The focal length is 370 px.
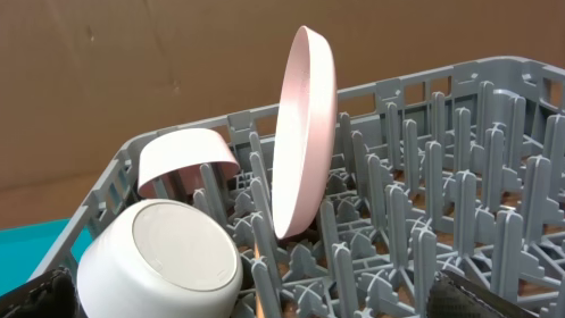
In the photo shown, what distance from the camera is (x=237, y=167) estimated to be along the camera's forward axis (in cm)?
41.5

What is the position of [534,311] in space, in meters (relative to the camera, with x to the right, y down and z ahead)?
(0.172, 0.105, 0.268)

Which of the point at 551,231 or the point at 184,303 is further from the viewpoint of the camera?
the point at 551,231

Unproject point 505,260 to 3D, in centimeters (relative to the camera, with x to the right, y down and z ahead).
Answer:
(14.3, 6.5, 25.0)

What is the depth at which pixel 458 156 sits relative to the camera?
41.0 cm

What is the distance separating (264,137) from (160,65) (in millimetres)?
227

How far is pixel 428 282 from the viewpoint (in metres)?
0.257

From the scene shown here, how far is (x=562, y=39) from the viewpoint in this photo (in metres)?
0.598

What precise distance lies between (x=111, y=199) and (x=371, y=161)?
0.897 ft

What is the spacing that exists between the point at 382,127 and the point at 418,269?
0.259 metres

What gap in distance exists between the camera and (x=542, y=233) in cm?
33.0

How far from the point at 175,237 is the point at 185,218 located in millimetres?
26

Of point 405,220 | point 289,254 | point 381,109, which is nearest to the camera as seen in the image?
point 405,220

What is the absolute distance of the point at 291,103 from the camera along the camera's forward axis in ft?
1.282

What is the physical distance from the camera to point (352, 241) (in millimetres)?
338

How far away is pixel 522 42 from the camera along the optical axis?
0.597m

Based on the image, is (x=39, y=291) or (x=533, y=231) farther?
(x=533, y=231)

